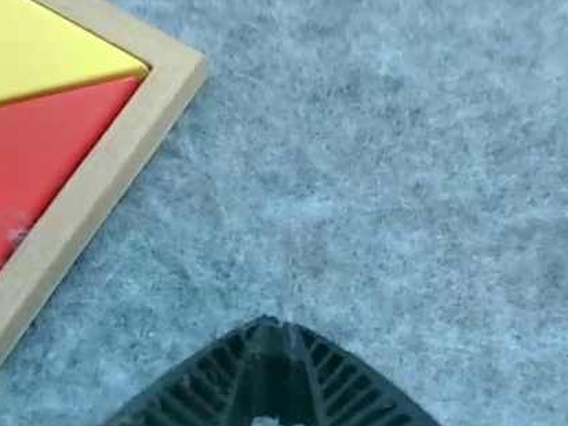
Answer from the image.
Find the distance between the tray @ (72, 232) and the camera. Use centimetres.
15.3 cm
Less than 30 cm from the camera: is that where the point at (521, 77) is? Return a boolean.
true
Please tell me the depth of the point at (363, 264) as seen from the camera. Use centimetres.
15.4 cm
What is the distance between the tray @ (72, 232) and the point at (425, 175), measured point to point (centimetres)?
8.9 cm
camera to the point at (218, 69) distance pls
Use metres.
0.174 m
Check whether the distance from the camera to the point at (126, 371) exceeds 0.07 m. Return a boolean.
true
